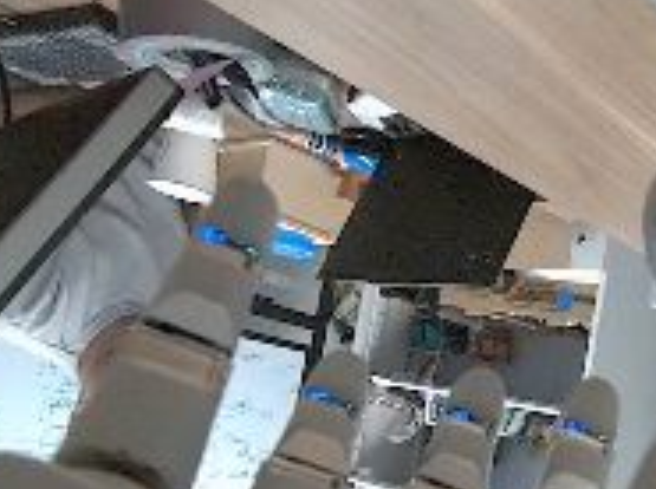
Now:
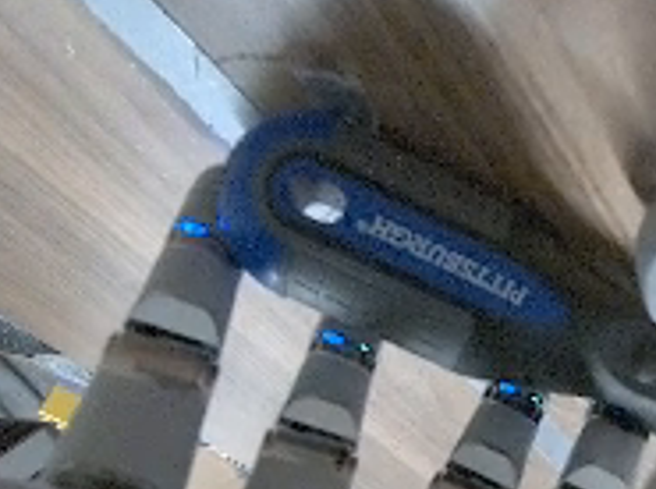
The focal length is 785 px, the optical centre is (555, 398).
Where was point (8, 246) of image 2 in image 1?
out of view
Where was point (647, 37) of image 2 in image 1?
out of view
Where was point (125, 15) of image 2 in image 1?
out of view
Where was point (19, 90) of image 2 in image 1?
out of view
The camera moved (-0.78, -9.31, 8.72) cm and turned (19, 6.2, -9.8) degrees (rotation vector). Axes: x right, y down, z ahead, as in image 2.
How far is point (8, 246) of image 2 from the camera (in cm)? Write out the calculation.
In image 1: out of view, so can't triangulate
Depth ≈ 27.9 cm
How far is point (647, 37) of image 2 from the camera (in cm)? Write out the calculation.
In image 1: out of view, so can't triangulate
Depth ≈ 11.7 cm
